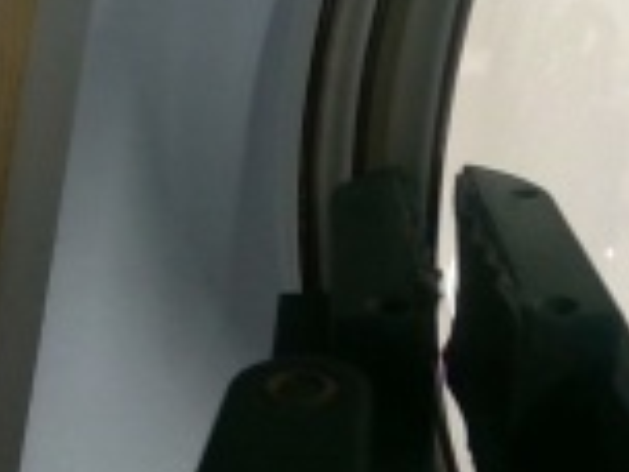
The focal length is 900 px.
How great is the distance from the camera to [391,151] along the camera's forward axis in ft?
0.339

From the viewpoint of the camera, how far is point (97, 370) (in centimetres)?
13.7

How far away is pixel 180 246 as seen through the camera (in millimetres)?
142

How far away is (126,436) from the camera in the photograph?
0.468ft

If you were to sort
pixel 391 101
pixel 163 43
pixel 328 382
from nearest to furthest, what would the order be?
1. pixel 328 382
2. pixel 391 101
3. pixel 163 43

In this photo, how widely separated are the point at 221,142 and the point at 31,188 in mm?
30

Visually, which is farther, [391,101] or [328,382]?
[391,101]

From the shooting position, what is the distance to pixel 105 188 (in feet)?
0.433

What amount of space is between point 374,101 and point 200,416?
0.071 m

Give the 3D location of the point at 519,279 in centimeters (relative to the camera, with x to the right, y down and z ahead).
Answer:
(1.9, 0.4, 8.2)

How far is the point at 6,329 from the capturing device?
137mm

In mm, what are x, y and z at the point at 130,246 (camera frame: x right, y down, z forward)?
(-27, 1, 137)

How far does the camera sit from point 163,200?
13.8 centimetres

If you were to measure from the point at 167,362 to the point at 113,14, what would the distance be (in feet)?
0.179

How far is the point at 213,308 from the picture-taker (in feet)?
0.486

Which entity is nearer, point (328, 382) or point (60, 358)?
point (328, 382)

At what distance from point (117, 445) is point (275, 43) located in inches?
2.68

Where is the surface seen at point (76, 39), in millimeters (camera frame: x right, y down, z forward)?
(-33, -28, 127)

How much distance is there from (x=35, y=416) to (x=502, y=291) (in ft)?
0.260

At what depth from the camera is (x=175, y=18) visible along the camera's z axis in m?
0.133

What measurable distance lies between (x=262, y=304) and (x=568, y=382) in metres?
0.083

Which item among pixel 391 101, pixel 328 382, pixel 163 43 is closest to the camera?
pixel 328 382
